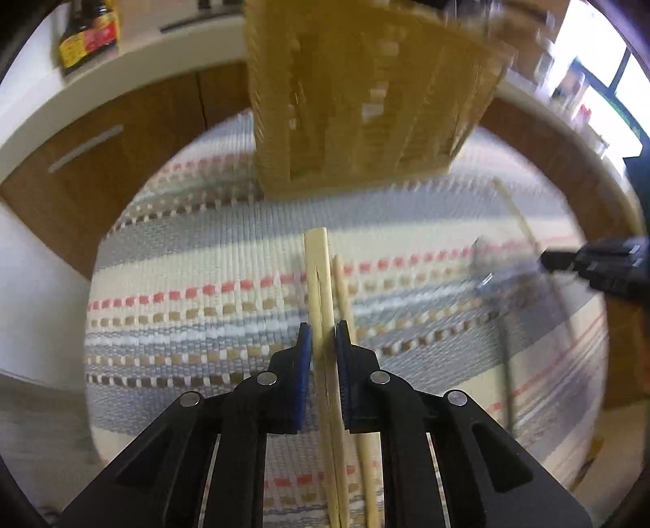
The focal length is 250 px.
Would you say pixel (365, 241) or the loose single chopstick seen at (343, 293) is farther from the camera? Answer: Pixel (365, 241)
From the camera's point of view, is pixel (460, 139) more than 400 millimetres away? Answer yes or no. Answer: No
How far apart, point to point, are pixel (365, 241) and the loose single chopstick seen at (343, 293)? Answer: 45 millimetres
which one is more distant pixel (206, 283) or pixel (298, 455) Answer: Pixel (206, 283)
